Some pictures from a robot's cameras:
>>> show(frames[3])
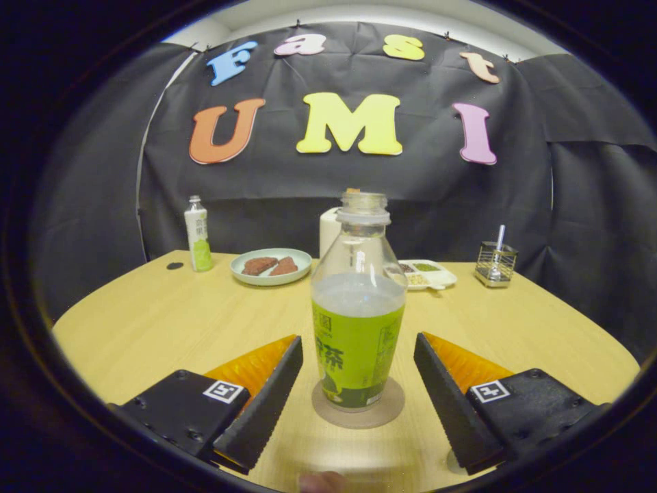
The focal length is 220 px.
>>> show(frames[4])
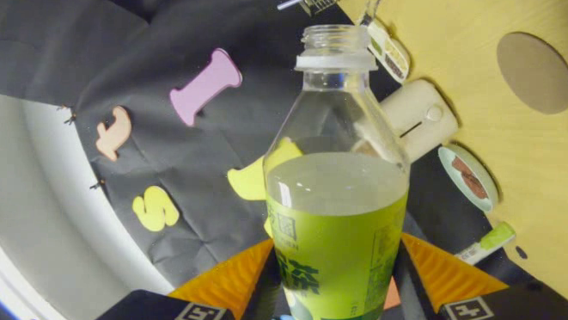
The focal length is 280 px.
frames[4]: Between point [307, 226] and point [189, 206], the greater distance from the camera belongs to point [189, 206].
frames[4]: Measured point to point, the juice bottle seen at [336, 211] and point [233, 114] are 822 millimeters apart.
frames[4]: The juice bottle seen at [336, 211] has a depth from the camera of 92 millimeters.
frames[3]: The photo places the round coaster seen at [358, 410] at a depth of 145 millimeters.
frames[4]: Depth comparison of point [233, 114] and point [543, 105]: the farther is point [233, 114].
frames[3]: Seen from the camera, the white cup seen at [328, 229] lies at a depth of 411 millimeters.
